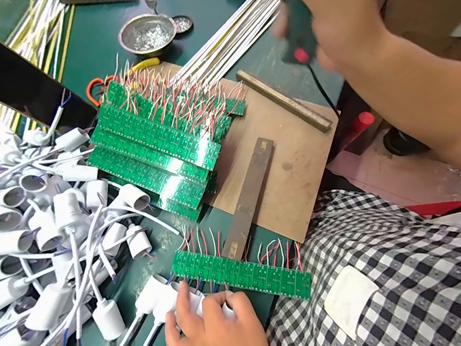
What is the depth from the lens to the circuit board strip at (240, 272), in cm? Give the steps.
Edge pixels: (172, 263), (310, 287)
Real size across the line of sight ≈ 20.7 cm
Apparent size = √((310 - 172)² + (287 - 263)²) = 140 px
Focal length ≈ 200 px
Distance from the camera = focal length · real size / apparent size = 200 · 20.7 / 140 = 29.6 cm
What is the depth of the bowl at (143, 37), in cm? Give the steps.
Edge pixels: (118, 35), (175, 35)
Real size across the line of sight ≈ 13.6 cm
Apparent size = 175 - 118 = 57 px
Distance from the camera = focal length · real size / apparent size = 200 · 13.6 / 57 = 47.7 cm
